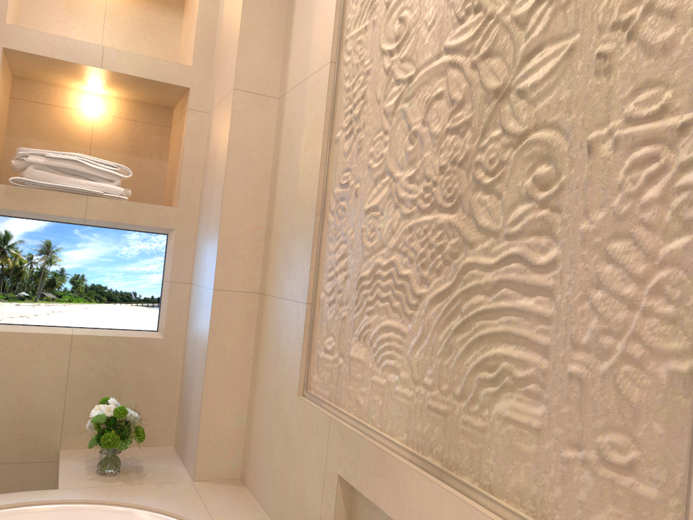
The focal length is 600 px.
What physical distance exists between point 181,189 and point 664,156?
1.81m

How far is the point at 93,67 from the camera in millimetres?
2077

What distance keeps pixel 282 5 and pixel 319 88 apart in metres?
0.51

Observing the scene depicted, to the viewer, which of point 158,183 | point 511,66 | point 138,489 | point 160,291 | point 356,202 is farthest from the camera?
point 158,183

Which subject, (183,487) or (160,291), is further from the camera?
(160,291)

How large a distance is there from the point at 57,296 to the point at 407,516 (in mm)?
1525

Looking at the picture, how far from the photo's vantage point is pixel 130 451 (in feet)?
6.90

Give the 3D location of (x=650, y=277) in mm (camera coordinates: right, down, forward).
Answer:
(348, 20, 688)

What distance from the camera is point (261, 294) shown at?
1925mm

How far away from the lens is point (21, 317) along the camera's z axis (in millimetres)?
2007

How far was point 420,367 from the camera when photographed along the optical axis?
110 centimetres

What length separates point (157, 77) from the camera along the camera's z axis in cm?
216

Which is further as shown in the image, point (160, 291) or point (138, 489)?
point (160, 291)

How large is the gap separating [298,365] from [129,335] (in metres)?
0.86

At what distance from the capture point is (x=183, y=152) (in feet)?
7.24

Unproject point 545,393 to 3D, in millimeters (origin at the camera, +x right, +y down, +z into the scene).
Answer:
(271, 181, 817)

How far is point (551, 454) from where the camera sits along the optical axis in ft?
2.61

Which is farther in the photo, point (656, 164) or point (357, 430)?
point (357, 430)

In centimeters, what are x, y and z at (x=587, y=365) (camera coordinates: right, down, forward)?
(30, 13, 76)

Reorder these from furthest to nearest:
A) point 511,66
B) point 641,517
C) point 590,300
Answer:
1. point 511,66
2. point 590,300
3. point 641,517

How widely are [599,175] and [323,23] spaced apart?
112 centimetres

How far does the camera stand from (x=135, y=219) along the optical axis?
2.14 m

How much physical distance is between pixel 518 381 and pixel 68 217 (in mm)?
1713
